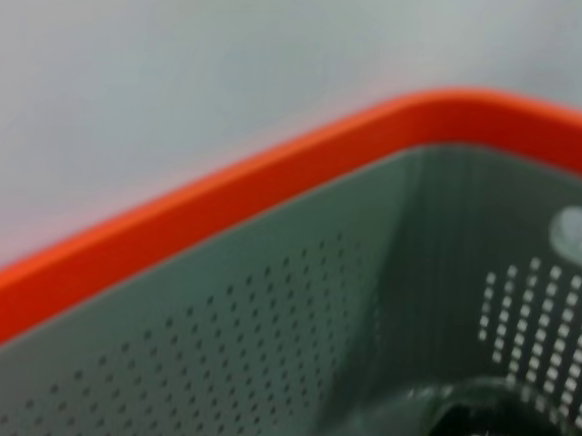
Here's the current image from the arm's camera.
What is the depth value of the spot at [64, 392]? Roughly is fine. Don't use digits. Twenty-five centimetres.
Determine the distance from the spot at [103, 365] to the spot at [64, 392]. Roughly is fine. Don't use digits. Two centimetres.
How far does the camera sit from the spot at [103, 365]? Roughly is fine. Don't use digits. Twenty-five centimetres.
What's the camera's distance to the spot at [383, 162]? Roughly is fine. Don't use digits. Twenty-nine centimetres.
Camera distance of the spot at [168, 197]? Roughly is fine. Don't use digits. Twenty-four centimetres.
Figure out whether the spot at [310, 65] or the spot at [223, 394] is nearer the camera. The spot at [310, 65].
